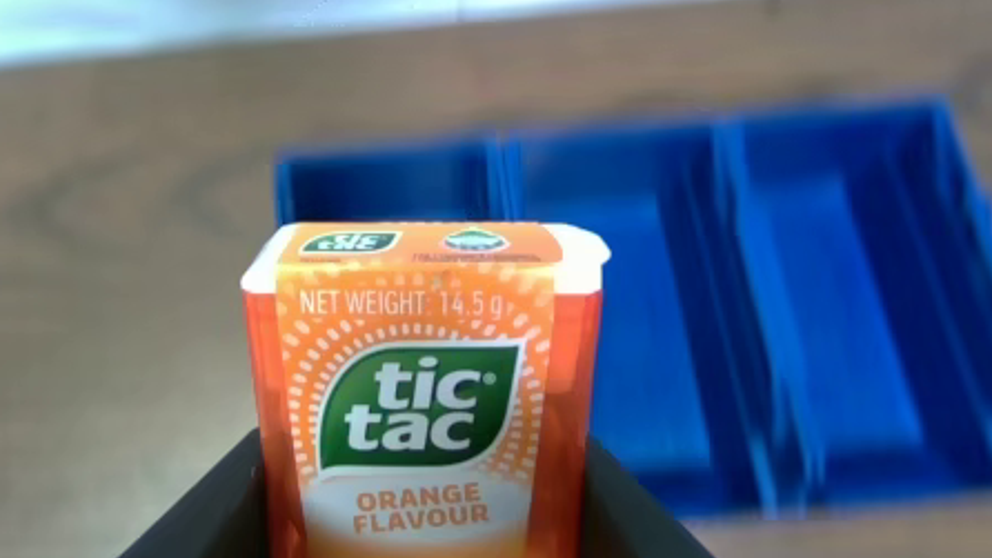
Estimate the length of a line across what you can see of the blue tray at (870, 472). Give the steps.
True size ≈ 17.1 cm
Edge pixels: (659, 125), (694, 519)
Apparent size = √((694 - 659)² + (519 - 125)²) = 396 px
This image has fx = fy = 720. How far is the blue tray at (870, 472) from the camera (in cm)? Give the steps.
Distance from the camera = focal length × true size / apparent size = 720 × 17.1 / 396 = 31.1 cm
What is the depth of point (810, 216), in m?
0.382
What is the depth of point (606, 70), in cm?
42.5
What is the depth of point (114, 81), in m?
0.430
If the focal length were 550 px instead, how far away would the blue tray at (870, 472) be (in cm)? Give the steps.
Distance from the camera = focal length × true size / apparent size = 550 × 17.1 / 396 = 23.8 cm
